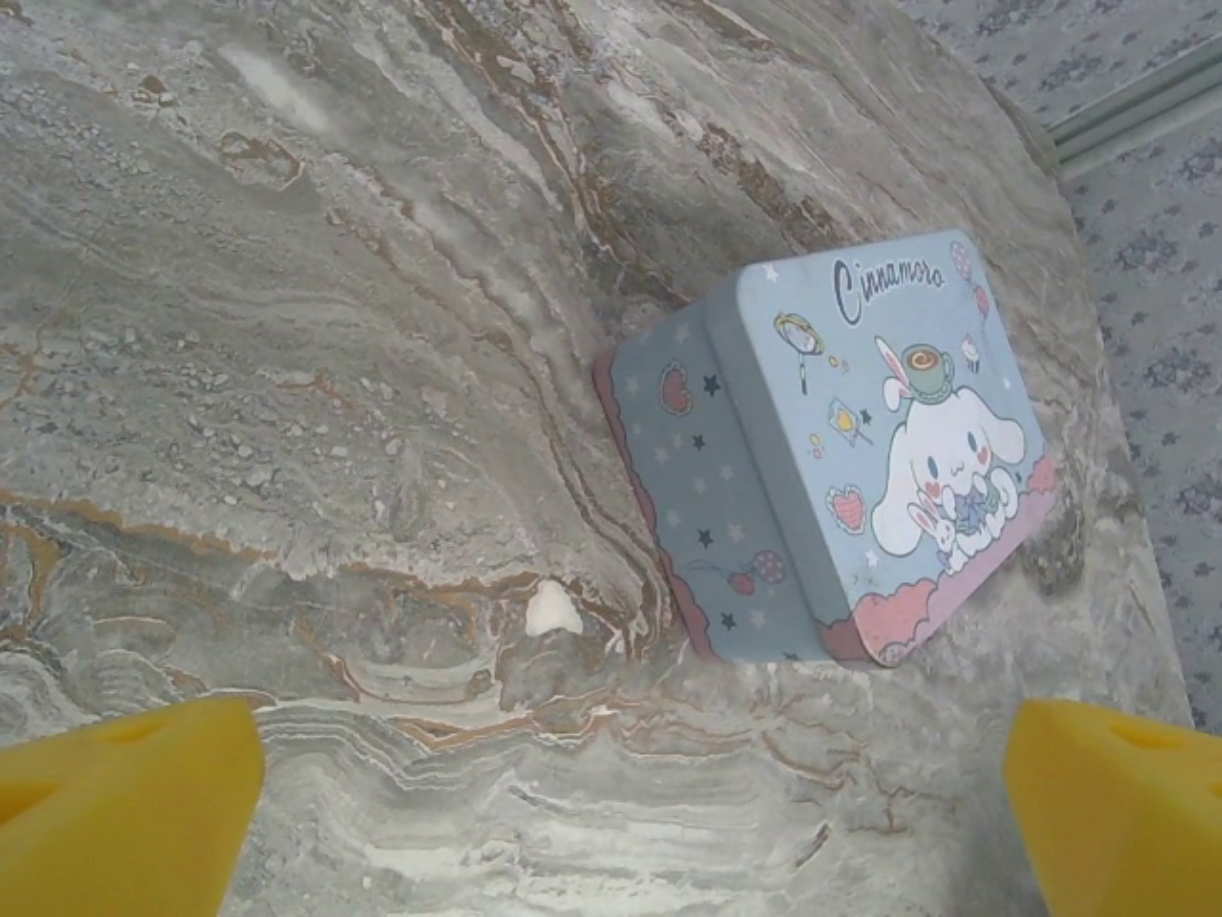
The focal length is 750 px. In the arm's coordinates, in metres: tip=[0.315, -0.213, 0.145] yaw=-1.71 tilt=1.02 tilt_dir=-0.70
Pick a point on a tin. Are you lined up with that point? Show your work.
Tin: at (860, 461)
Going straight down, the gripper lands at: (283, 730)
Gap right in the picture ≈ 0.136 m
Gap up in the picture ≈ 0.080 m
Picture right, in the arm's axes = (cos(yaw), sin(yaw)) = (cos(-1.71), sin(-1.71)) = (-0.139, -0.990)
Picture up, in the arm's axes = (-sin(yaw), cos(yaw)) = (0.990, -0.139)
Move = gap right × picture right + gap up × picture up = 0.136 × (-0.139, -0.990) + 0.080 × (0.990, -0.139) = (0.060, -0.146) m
Goal = tip + move = (0.315, -0.213) + (0.060, -0.146) = (0.375, -0.359) m
Length of the move = √(0.060² + (-0.146)²) = 0.158 m
Lined up (within 0.02 m)? 0.158 ≥ 0.02, so no
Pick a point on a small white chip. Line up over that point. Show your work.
Small white chip: at (552, 608)
Going straight down, the gripper lands at: (283, 730)
Gap right in the picture ≈ 0.079 m
Gap up in the picture ≈ 0.038 m
Picture right, in the arm's axes = (cos(yaw), sin(yaw)) = (cos(-1.71), sin(-1.71)) = (-0.139, -0.990)
Picture up, in the arm's axes = (-sin(yaw), cos(yaw)) = (0.990, -0.139)
Move = gap right × picture right + gap up × picture up = 0.079 × (-0.139, -0.990) + 0.038 × (0.990, -0.139) = (0.027, -0.083) m
Goal = tip + move = (0.315, -0.213) + (0.027, -0.083) = (0.342, -0.296) m
Length of the move = √(0.027² + (-0.083)²) = 0.087 m
Already lined up (within 0.02 m)? 0.087 ≥ 0.02, so no
